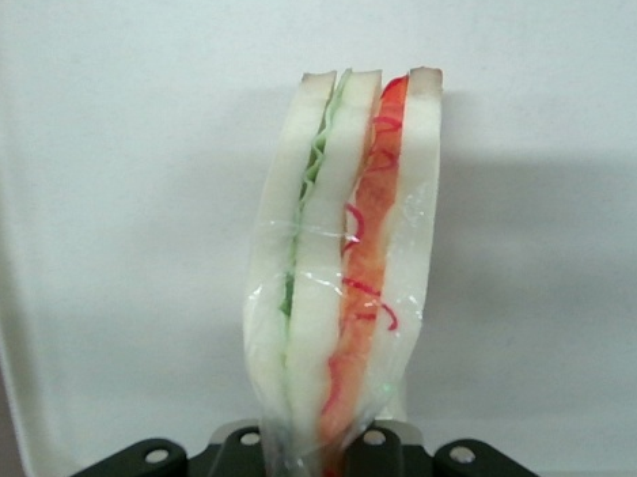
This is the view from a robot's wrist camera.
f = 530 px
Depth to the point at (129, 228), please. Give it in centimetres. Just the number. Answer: 23.8
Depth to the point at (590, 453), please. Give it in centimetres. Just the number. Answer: 25.3
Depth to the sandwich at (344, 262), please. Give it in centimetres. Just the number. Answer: 12.8
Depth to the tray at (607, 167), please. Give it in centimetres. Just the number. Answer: 21.1
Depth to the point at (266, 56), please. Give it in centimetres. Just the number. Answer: 21.1
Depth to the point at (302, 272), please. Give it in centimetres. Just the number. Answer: 12.9
